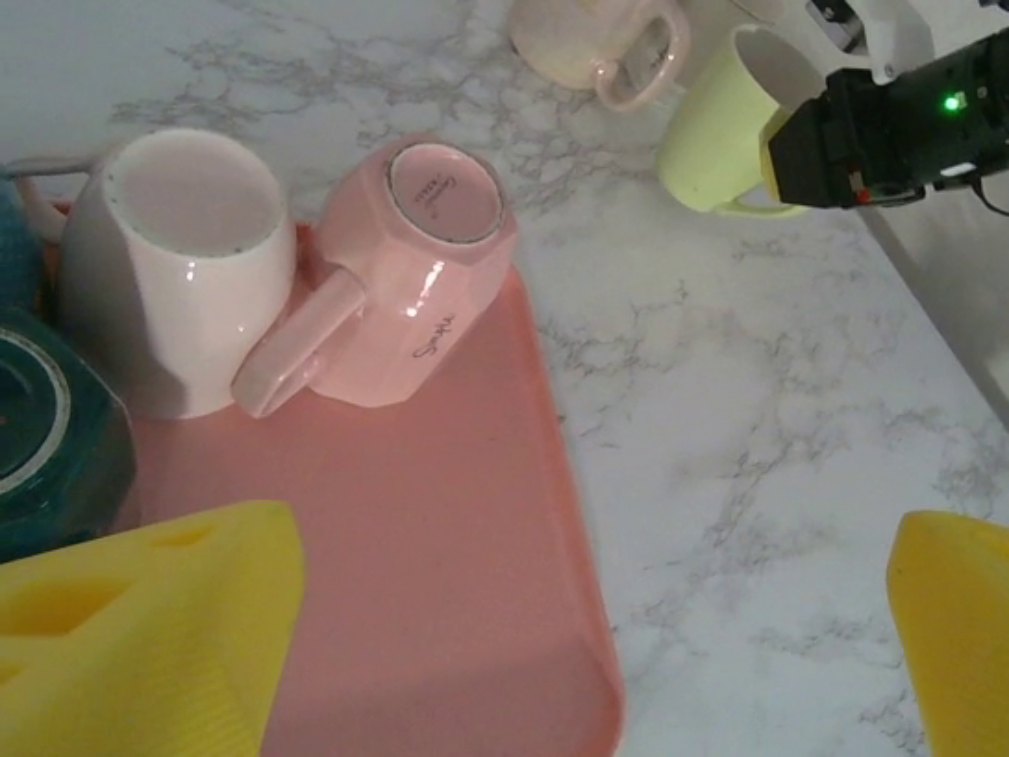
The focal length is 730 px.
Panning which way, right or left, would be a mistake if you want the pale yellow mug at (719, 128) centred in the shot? left
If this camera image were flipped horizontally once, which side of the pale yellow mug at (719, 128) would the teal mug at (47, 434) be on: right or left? right
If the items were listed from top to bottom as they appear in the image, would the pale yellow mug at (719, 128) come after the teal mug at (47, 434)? no
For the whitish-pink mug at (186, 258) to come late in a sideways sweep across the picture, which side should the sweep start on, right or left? right
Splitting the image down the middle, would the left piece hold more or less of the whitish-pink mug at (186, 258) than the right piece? more
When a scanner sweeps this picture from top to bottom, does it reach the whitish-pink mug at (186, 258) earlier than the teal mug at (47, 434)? yes
